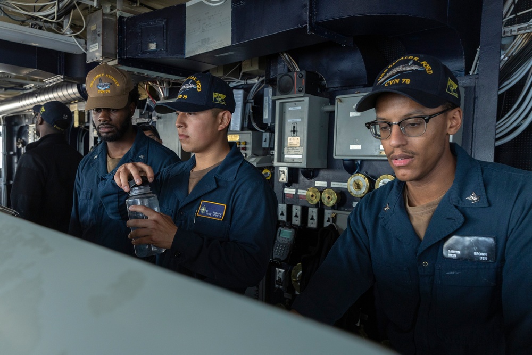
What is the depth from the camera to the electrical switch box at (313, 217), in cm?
323.0
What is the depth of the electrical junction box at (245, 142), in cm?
366.0
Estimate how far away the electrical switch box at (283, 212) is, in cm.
345.5
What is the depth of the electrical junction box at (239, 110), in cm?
373.6
